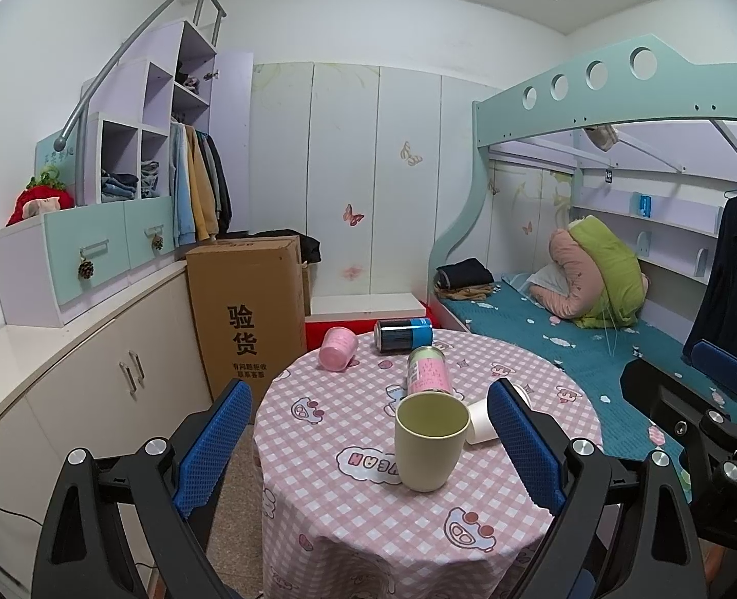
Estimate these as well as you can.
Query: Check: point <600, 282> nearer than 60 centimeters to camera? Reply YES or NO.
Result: NO
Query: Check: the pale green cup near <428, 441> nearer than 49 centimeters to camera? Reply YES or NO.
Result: YES
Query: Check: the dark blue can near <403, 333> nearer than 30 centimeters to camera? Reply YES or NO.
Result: NO
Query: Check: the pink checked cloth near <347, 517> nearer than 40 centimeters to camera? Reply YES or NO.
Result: YES
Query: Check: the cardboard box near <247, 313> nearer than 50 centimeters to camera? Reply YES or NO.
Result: NO
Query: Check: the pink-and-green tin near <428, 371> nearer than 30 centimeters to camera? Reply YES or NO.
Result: NO
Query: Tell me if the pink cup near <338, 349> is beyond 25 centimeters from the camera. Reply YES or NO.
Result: YES
